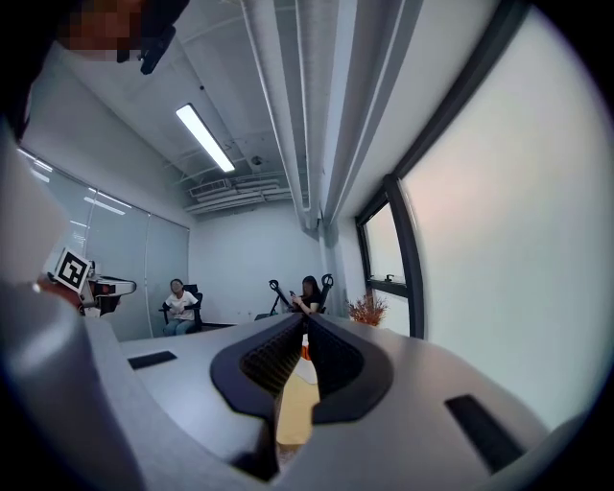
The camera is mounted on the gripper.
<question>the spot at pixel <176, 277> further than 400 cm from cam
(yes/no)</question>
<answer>No.</answer>
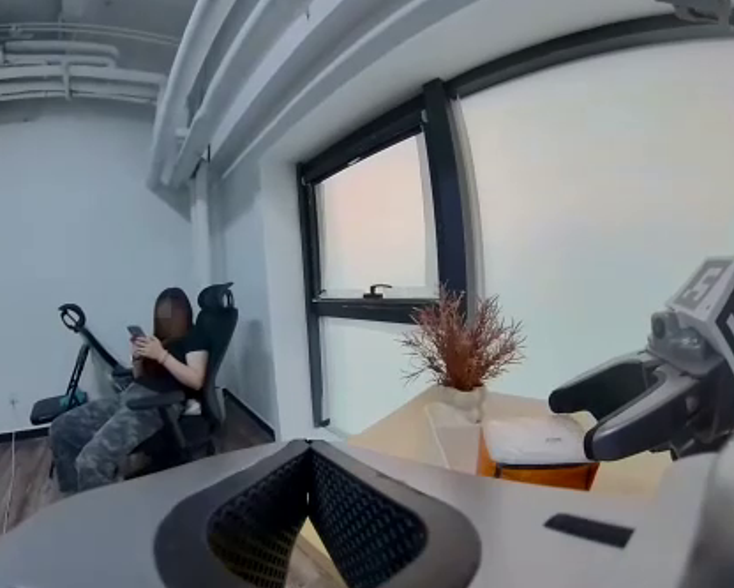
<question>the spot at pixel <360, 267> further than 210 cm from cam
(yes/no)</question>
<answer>No.</answer>
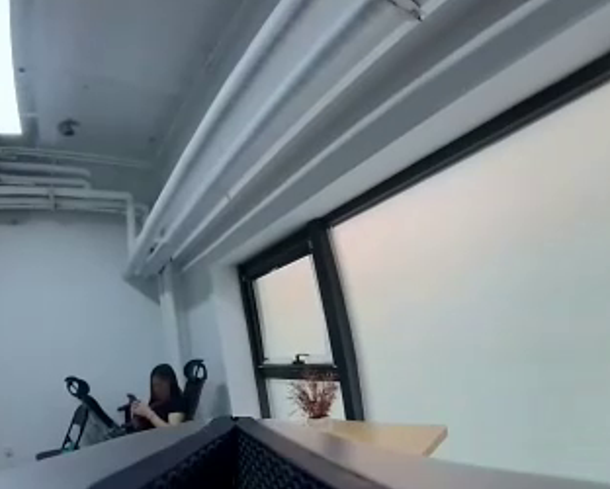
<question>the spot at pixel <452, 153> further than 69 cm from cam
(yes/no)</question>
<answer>Yes.</answer>
